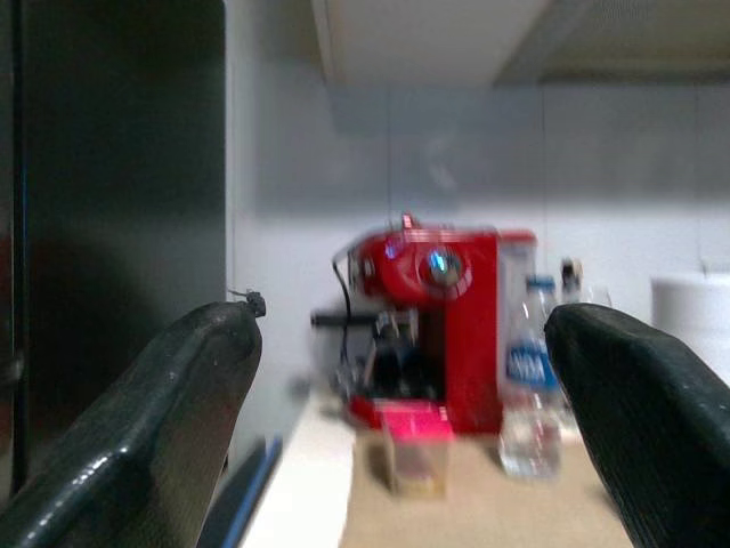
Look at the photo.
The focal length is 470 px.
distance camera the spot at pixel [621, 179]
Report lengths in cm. 83.0cm
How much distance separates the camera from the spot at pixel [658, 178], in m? 0.835m
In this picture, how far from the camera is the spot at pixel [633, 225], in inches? 32.7in
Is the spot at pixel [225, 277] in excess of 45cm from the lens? Yes
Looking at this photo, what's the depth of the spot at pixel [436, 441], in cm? 41.6cm
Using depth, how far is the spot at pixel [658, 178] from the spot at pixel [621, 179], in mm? 71mm
